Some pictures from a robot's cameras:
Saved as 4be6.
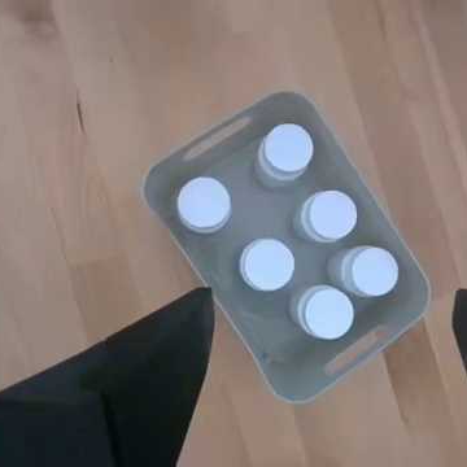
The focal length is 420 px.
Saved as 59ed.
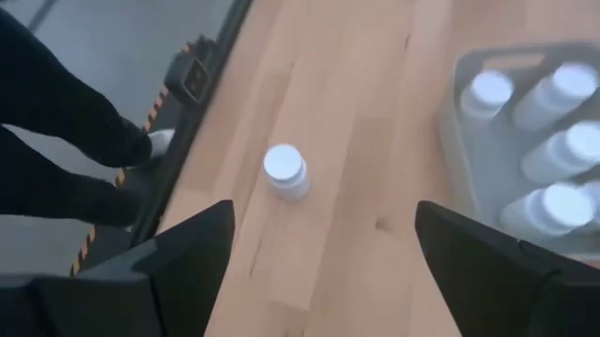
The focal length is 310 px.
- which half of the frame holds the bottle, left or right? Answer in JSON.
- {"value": "right"}
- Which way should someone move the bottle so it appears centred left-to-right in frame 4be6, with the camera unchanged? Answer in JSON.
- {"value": "left"}
